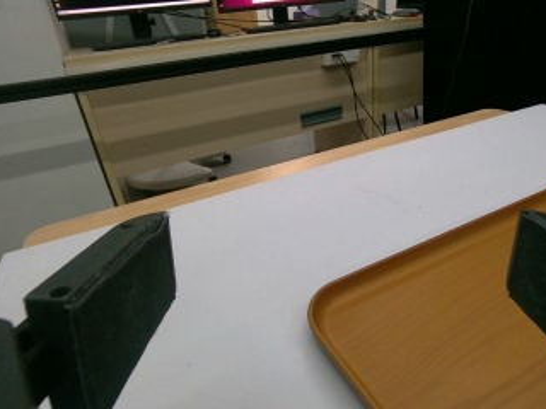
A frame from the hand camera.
Does the camera see pixel column 316, row 261 from a shorter distance than pixel column 103, row 65? Answer yes or no.
yes

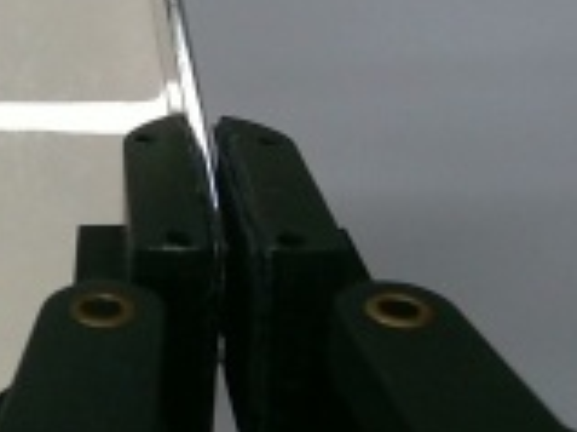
Does the camera see pixel column 12, row 59 from a shorter distance than pixel column 303, row 382? Answer yes or no.
no

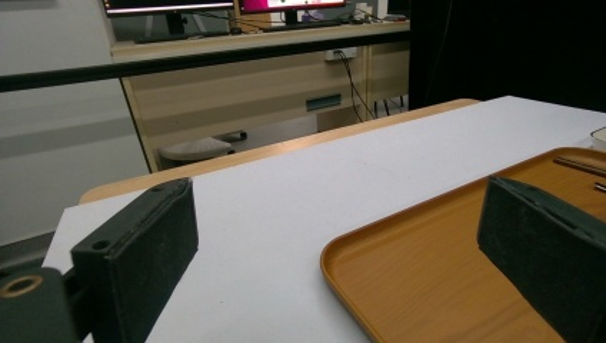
Does the camera see pixel column 203, row 227 from a shorter distance than pixel column 443, row 317? Answer yes or no.
no

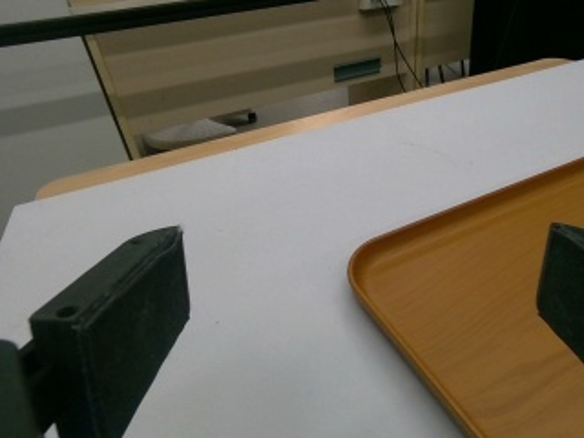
Does the camera see pixel column 280, row 353 from a shorter distance than pixel column 508, row 406? Answer yes or no.
no

